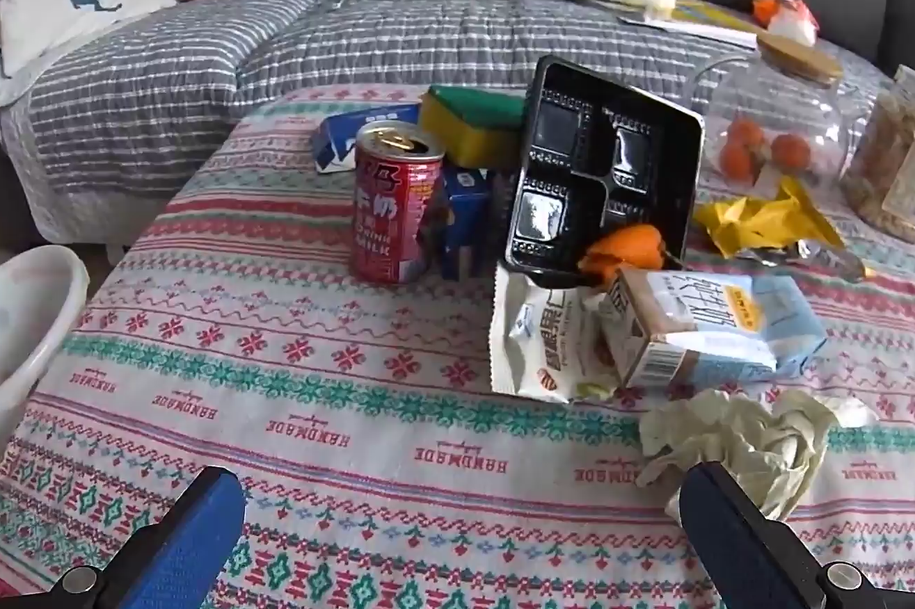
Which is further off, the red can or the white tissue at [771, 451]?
red can
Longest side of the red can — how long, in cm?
9.2
